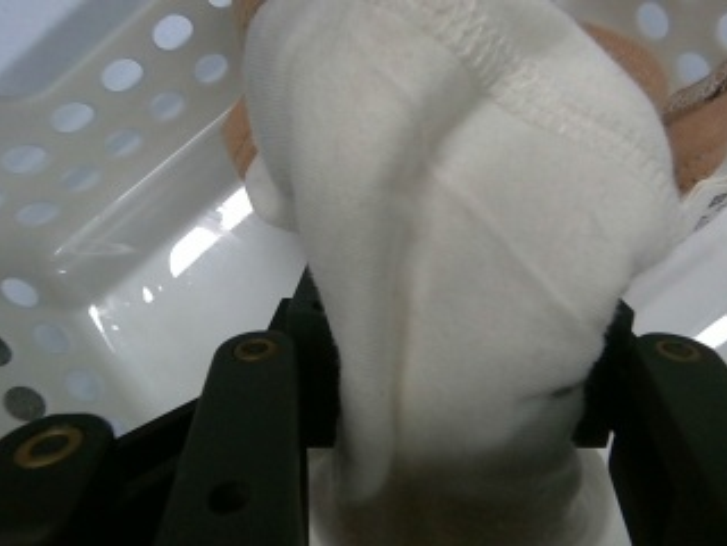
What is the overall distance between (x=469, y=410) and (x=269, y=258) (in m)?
0.079

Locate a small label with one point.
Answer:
[716, 194]

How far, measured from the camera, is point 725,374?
0.215 feet

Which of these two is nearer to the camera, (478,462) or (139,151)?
(478,462)

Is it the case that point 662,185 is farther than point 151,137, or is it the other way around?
point 151,137

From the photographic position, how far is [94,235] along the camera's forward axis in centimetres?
13.7

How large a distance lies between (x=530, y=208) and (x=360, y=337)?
0.029m

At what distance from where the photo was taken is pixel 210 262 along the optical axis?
0.135 m

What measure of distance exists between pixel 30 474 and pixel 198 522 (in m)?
0.022

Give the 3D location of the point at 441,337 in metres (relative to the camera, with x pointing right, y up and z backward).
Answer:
(0.011, -0.009, -0.067)

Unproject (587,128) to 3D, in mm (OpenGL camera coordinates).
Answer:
(30, 19, -63)

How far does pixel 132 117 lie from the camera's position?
4.62 inches

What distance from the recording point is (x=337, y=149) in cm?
6.1

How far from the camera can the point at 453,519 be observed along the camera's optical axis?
0.075 m

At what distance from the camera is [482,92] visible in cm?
6.3

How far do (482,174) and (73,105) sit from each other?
0.290 ft

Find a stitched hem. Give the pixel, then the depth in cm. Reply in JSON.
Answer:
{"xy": [514, 92], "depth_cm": 6.3}

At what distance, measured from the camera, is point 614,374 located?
0.076 m
